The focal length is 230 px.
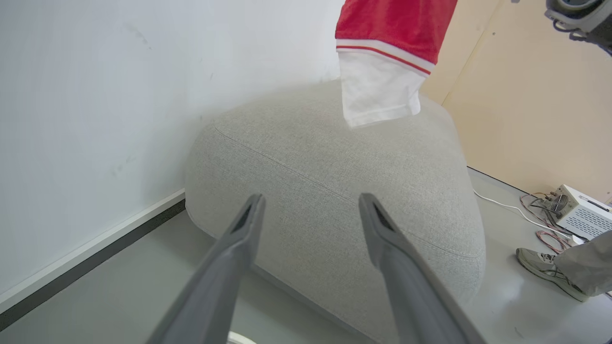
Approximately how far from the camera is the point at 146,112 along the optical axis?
42.6cm

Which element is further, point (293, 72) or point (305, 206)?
point (293, 72)

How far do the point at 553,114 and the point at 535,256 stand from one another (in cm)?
90.5

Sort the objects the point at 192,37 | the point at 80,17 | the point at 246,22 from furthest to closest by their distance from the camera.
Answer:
1. the point at 246,22
2. the point at 192,37
3. the point at 80,17

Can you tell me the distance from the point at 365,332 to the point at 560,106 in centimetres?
163.7

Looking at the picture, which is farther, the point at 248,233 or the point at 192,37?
the point at 192,37

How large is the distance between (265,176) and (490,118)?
5.103 ft

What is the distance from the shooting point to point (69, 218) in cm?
38.0

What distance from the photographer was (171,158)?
0.532 meters

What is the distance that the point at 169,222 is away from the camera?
601 mm

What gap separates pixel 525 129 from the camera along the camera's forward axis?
4.258ft

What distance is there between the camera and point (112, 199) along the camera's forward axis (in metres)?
0.441

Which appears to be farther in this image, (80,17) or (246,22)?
(246,22)

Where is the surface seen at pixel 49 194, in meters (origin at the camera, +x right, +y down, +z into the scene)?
(-0.396, 0.019, 0.337)

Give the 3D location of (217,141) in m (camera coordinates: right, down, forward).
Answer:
(-0.155, -0.072, 0.407)

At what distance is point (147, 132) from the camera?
0.448 metres

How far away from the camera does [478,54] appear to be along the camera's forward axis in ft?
4.073

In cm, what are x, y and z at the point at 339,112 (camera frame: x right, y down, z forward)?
(7.4, -15.6, 52.3)

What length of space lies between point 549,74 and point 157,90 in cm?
176.2

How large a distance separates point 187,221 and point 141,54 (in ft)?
1.328

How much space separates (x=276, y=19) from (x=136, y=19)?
0.379 meters

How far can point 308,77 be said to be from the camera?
0.949m

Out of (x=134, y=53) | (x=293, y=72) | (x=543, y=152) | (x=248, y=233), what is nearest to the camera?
(x=248, y=233)
